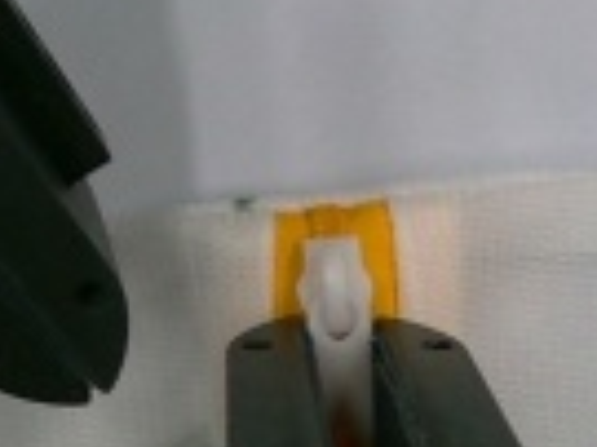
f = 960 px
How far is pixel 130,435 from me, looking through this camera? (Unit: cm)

10.9 cm.

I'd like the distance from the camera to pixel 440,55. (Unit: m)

0.121 m.

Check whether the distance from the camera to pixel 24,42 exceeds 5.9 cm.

Yes.

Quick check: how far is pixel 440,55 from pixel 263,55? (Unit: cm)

2.2 cm.

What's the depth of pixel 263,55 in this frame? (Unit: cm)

12.0 cm.

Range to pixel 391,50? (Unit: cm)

12.1 cm.

